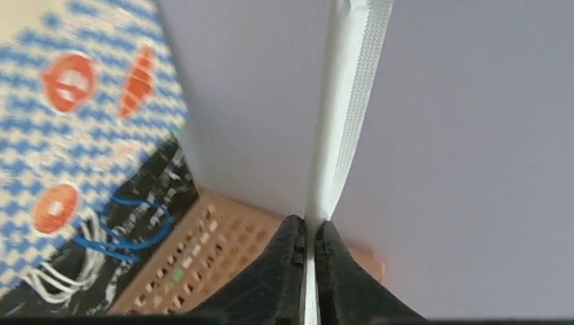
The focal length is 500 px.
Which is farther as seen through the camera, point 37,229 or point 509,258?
point 509,258

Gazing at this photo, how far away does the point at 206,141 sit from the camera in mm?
624

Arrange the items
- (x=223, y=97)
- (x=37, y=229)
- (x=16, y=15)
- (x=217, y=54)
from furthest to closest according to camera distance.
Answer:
1. (x=223, y=97)
2. (x=217, y=54)
3. (x=37, y=229)
4. (x=16, y=15)

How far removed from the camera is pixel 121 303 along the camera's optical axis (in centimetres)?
62.6

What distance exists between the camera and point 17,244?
0.41 metres

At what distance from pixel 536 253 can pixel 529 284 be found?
2.31 inches

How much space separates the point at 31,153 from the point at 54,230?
0.08 metres

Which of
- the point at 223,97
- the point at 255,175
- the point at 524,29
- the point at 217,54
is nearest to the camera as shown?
the point at 524,29

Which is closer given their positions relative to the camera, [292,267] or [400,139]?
[292,267]

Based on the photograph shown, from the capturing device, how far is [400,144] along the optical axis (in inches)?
18.12

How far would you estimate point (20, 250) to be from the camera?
417mm

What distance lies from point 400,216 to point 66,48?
0.36 meters

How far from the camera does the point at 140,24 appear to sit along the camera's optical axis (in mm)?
468

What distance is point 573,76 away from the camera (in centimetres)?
32.6

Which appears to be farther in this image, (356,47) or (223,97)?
(223,97)

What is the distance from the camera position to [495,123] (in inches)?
15.28

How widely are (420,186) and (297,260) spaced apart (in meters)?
0.40

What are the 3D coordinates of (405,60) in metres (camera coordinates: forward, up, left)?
(0.388, 0.080, -0.094)

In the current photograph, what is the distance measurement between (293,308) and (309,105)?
0.41 metres

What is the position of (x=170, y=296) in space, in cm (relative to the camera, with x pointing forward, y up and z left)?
(70.4, -18.9, 16.2)

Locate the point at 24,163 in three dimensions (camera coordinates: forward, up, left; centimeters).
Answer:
(40.3, -0.1, 20.7)

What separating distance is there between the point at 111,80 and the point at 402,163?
281 mm

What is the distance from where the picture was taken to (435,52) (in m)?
0.37
